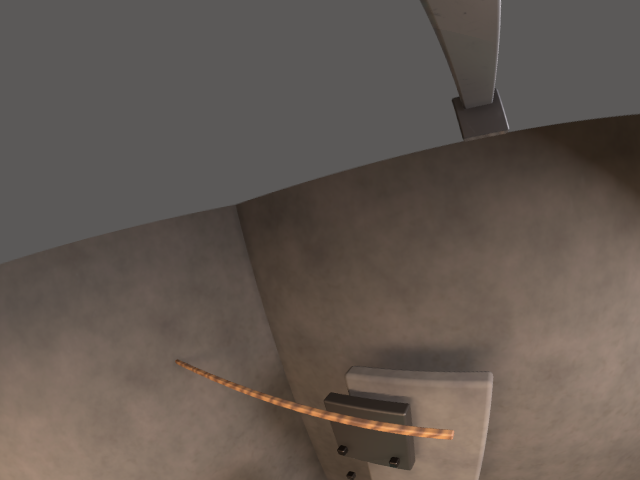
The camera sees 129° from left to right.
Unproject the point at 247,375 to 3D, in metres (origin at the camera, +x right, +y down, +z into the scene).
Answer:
(-0.422, 0.789, 1.487)

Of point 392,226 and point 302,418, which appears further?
point 302,418

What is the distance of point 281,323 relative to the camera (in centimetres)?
162.9

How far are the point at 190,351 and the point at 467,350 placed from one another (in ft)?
4.250

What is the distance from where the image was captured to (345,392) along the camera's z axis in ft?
4.912

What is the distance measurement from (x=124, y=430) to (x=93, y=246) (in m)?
0.819

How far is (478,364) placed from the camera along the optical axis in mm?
1042

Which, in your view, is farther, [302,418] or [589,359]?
[302,418]

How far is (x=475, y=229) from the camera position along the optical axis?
37.54 inches

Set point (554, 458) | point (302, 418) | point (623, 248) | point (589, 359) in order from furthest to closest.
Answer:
point (302, 418) → point (554, 458) → point (589, 359) → point (623, 248)

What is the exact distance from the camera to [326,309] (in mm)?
1420

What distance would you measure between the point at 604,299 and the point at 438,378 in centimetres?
76.1

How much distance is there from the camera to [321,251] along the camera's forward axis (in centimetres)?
135.2

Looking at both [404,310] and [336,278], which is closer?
[404,310]

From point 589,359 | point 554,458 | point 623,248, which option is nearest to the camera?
point 623,248

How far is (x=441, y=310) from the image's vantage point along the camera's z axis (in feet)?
3.591

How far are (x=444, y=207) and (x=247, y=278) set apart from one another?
1.136m

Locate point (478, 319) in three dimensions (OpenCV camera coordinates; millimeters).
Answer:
(652, 327, 1012)

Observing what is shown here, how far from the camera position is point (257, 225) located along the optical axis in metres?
1.541

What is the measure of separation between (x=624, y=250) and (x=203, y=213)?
1.931m

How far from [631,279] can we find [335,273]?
4.414 ft

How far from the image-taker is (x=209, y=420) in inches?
47.77

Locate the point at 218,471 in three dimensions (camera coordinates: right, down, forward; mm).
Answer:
(-573, 1307, 1154)
